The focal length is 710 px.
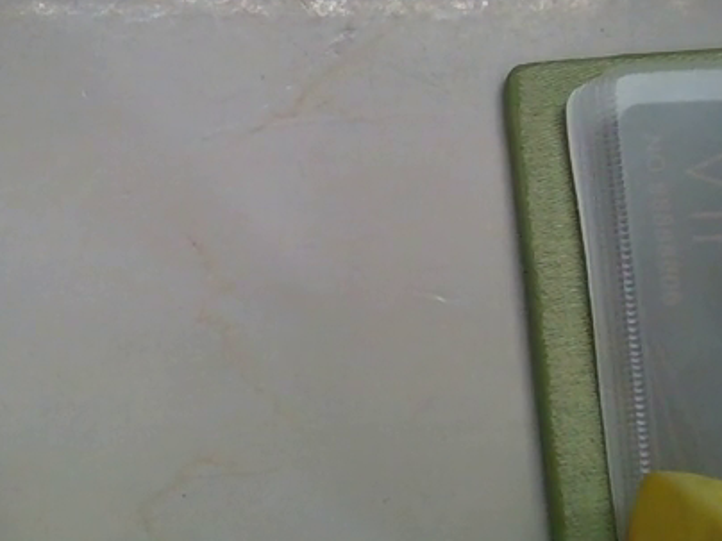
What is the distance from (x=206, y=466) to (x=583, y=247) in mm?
65

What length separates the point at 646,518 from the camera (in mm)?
95

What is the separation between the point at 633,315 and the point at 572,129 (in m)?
0.03

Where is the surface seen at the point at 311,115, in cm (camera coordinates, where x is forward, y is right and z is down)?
(11.1, -0.8, -2.5)

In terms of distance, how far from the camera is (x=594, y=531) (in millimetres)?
107

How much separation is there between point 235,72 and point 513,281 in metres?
0.06

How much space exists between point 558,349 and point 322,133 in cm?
4.9

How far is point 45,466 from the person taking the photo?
0.10 m

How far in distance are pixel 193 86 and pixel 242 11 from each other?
0.049 ft

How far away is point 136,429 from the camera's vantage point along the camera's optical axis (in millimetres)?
102

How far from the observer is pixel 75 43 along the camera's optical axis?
0.11 meters

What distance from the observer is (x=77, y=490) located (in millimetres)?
99

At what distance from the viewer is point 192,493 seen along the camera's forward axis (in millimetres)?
102

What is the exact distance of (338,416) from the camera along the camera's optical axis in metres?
0.11

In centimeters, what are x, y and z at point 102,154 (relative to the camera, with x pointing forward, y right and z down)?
(10.5, -4.0, -1.8)

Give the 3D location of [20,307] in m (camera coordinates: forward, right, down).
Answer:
(0.101, -0.051, 0.006)

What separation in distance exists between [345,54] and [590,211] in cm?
4.5

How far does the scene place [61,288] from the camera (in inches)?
4.02
